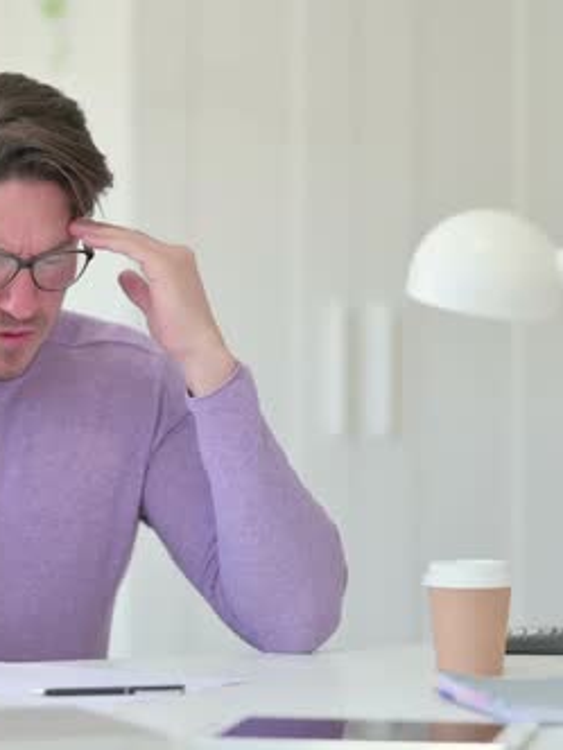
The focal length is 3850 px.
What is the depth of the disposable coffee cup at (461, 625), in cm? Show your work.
Edges: (467, 558), (467, 675)
Actual size across the line of sight ~ 11.2 cm
Size in the image = 675 - 558 = 117 px
Distance from the camera = focal length * actual size / size in the image = 3850 * 11.2 / 117 = 368.5 cm
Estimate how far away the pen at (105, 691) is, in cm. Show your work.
Edges: (41, 693), (186, 689)
Actual size across the line of sight ~ 13.3 cm
Size in the image = sqrt((186 - 41)**2 + (693 - 689)**2) = 145 px
Distance from the camera = focal length * actual size / size in the image = 3850 * 13.3 / 145 = 353.1 cm
